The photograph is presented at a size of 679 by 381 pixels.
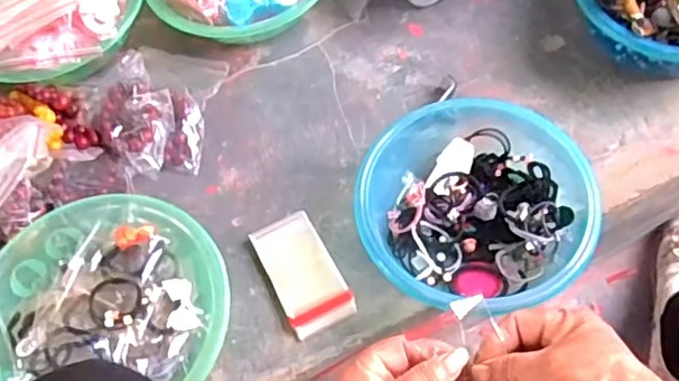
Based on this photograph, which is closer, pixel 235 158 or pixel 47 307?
pixel 47 307

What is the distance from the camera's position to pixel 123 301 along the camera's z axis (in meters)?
0.61

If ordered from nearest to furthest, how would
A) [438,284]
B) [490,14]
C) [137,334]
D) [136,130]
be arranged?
[137,334], [438,284], [136,130], [490,14]

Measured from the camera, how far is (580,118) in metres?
0.74

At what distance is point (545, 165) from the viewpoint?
67.3 cm

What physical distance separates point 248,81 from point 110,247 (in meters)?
0.27

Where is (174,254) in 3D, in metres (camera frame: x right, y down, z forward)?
(-0.165, 0.064, 0.651)

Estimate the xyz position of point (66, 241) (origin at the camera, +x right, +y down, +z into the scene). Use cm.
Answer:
(-28.1, 5.3, 67.3)

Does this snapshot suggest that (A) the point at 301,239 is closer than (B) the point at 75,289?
No

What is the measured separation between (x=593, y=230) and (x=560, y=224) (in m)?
0.03

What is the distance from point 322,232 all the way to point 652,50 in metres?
0.40

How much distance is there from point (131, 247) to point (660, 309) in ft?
1.93

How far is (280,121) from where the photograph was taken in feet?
2.53

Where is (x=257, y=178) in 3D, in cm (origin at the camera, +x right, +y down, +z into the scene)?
(-9.2, -1.3, 73.3)

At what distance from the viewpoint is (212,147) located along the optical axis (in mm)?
752

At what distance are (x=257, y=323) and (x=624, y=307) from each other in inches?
18.77

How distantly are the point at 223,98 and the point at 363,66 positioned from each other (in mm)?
175

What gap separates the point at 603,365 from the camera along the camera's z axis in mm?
367

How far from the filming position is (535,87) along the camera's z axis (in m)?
0.77

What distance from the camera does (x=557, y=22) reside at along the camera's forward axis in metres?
0.81

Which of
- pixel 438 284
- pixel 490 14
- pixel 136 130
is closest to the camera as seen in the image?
pixel 438 284

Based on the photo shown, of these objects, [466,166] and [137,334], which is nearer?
[137,334]

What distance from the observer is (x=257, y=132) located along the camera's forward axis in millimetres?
763
